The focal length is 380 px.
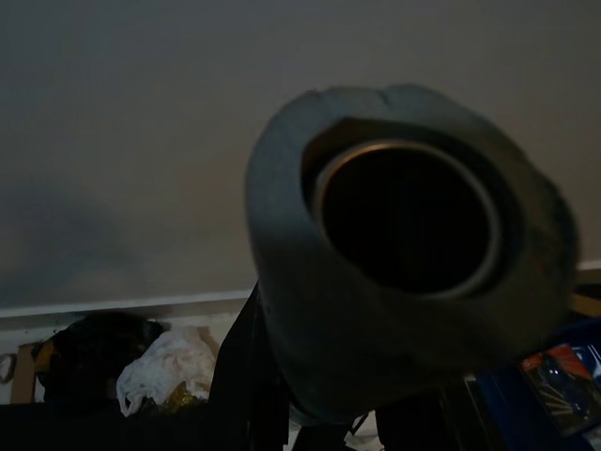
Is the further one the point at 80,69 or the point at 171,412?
the point at 171,412

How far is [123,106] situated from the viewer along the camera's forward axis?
29.2cm

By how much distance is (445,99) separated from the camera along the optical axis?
0.219ft

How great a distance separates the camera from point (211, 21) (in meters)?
0.244

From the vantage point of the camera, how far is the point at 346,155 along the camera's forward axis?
62 millimetres

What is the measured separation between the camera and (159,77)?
27.4 cm

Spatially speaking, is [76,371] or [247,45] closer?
[247,45]

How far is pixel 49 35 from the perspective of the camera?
24.5 centimetres

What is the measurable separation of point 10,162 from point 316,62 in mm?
279

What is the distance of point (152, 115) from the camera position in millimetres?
300

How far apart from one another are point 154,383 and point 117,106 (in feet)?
1.890

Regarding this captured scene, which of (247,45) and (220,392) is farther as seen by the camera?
(247,45)

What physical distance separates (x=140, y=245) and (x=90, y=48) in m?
0.248

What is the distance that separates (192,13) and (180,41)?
0.071 ft

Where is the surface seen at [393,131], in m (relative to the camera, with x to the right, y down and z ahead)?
(0.015, -0.015, 0.062)

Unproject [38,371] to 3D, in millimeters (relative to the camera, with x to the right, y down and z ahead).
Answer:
(-468, 260, 671)

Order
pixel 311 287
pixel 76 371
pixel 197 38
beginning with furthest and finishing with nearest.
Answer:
pixel 76 371 > pixel 197 38 > pixel 311 287

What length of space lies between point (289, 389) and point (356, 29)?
0.245 meters

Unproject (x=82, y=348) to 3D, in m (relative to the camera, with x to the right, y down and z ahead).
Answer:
(-0.392, 0.219, 0.674)

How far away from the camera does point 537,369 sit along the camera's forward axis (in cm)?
70.0

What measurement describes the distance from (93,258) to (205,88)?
300mm

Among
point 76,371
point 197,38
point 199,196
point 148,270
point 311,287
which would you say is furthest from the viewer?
point 76,371

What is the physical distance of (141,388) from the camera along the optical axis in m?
0.697
